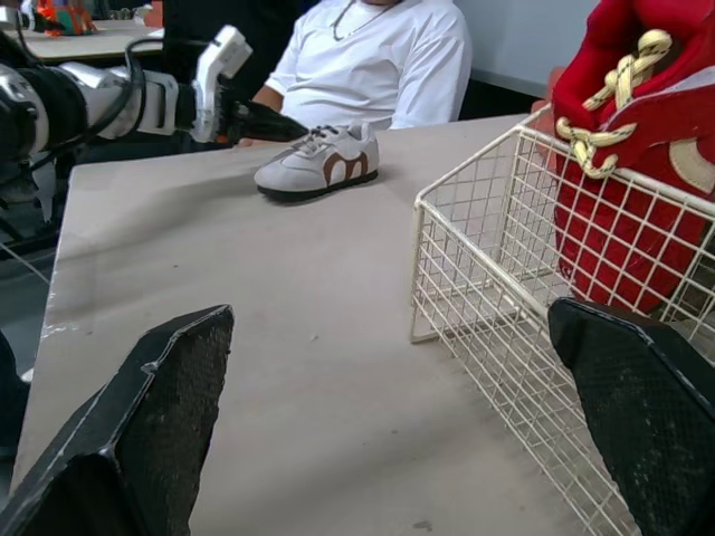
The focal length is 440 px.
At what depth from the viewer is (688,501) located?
0.203ft

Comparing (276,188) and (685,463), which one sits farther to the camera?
(276,188)

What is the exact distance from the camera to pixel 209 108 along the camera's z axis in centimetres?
45.1

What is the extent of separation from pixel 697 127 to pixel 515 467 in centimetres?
17.8

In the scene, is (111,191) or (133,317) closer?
(133,317)

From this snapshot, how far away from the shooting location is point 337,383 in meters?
0.27

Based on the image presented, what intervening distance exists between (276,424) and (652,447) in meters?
0.21

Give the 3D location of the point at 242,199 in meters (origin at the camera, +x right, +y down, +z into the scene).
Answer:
(-0.127, -0.080, 0.486)

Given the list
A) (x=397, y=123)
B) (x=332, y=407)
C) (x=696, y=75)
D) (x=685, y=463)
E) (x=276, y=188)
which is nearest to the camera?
(x=685, y=463)

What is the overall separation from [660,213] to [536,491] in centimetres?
14.4

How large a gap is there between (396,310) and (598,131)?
186 millimetres

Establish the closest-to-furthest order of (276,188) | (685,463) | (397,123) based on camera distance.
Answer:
(685,463)
(276,188)
(397,123)

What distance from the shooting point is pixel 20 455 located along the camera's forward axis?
23.3cm

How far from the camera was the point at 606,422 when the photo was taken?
8.1cm

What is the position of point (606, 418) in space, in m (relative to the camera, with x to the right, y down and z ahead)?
(0.047, 0.028, 0.081)

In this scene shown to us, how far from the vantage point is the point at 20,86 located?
0.32 metres

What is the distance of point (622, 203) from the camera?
186mm

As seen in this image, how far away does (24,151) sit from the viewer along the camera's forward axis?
32.2 cm

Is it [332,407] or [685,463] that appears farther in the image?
[332,407]

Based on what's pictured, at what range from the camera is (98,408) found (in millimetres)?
61

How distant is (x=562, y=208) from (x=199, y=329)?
199 mm

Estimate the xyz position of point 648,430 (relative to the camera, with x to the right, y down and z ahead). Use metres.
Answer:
(0.047, 0.026, 0.070)

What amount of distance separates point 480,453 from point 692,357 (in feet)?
0.61
